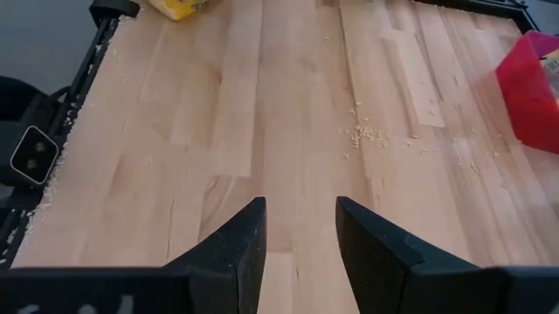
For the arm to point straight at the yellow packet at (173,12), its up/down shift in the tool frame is 11.0 cm up.
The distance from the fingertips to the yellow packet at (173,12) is 39.5 cm.
